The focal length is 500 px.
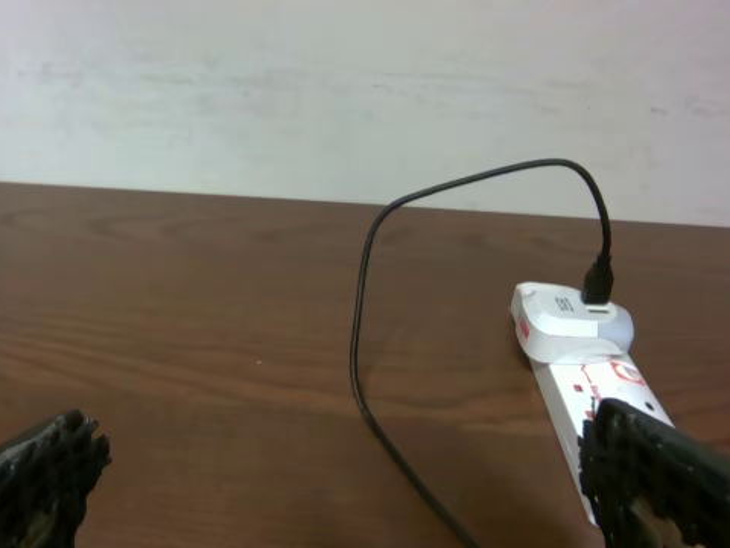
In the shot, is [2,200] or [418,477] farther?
[2,200]

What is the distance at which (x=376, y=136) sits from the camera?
1.883 ft

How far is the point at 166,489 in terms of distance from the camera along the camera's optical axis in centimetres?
27.0

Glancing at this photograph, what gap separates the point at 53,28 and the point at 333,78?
324 mm

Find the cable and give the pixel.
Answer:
[356,326]

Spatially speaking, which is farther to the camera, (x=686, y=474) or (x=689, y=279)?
(x=689, y=279)

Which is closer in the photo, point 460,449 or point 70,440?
point 70,440

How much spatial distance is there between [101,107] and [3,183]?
7.87 inches

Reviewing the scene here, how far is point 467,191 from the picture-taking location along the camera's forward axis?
60.9 cm

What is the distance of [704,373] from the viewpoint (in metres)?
0.379

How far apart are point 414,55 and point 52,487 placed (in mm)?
540

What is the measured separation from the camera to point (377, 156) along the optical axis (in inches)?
23.02

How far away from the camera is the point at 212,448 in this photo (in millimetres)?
295

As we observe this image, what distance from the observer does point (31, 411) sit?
1.021 feet

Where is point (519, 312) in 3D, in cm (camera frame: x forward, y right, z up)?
(37.8, 11.5, -2.9)

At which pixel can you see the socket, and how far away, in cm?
(589, 373), 33.6 cm

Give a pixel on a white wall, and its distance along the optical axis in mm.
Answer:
[306,92], 553 mm

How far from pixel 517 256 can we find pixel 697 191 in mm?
252

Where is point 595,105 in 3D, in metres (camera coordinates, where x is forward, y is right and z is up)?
(0.550, 0.249, 0.182)

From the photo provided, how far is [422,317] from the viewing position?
0.420m
